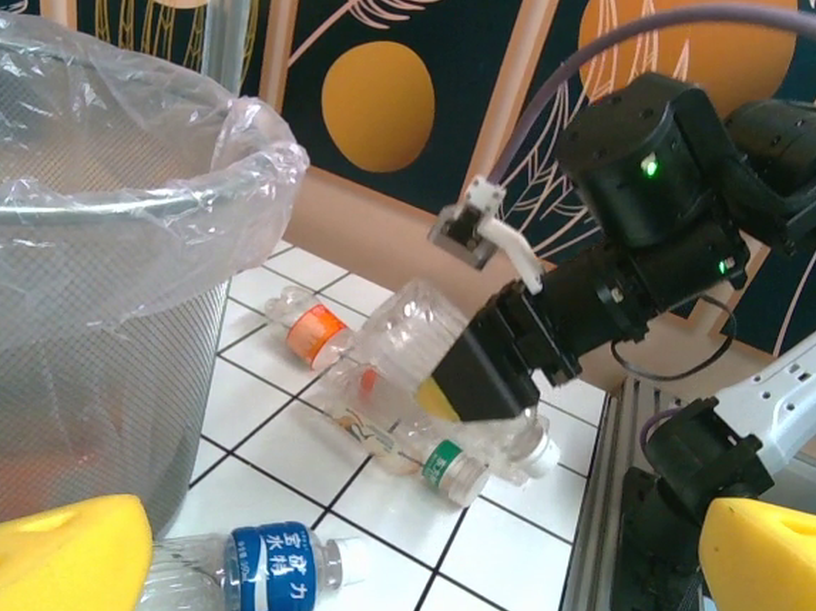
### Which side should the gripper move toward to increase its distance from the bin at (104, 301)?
Right

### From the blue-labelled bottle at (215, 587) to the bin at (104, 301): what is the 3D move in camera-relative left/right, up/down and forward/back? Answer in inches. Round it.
Left by 0 inches / up by 7 inches / back by 4 inches

